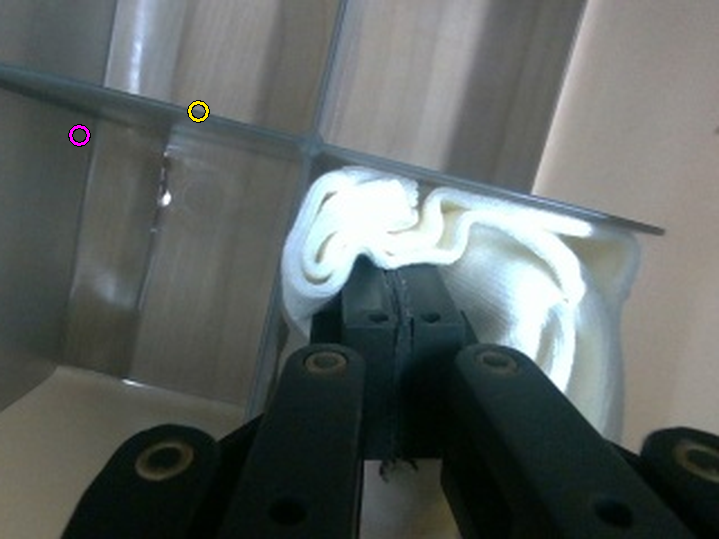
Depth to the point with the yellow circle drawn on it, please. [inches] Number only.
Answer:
4.7
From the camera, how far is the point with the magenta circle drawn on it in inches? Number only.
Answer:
4.5
